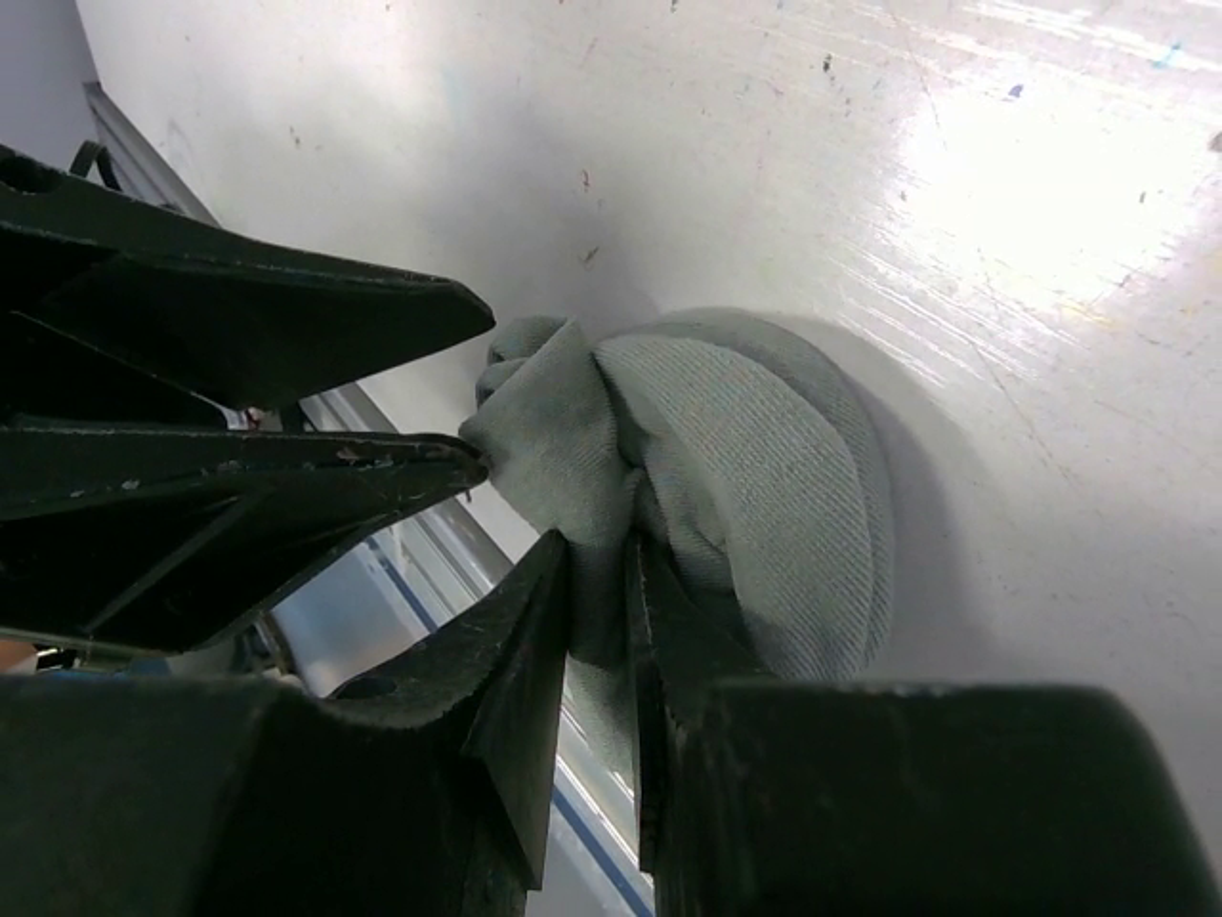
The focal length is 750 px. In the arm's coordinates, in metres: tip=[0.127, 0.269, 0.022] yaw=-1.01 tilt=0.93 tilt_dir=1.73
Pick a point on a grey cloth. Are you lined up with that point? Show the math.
Grey cloth: pixel (707, 430)
Where the gripper would land if lowered vertically: (660, 518)
Gap right in the picture ≈ 0.025 m
Gap up in the picture ≈ 0.036 m
Picture right, in the arm's axes = (cos(yaw), sin(yaw)) = (cos(-1.01), sin(-1.01)) = (0.532, -0.847)
Picture up, in the arm's axes = (-sin(yaw), cos(yaw)) = (0.847, 0.532)
Move = gap right × picture right + gap up × picture up = 0.025 × (0.532, -0.847) + 0.036 × (0.847, 0.532) = (0.044, -0.002) m
Target = tip + move = (0.127, 0.269) + (0.044, -0.002) = (0.171, 0.267) m
Distance to move = √(0.044² + (-0.002)²) = 0.044 m
Lined up (within 0.02 m)? 0.044 ≥ 0.02, so no
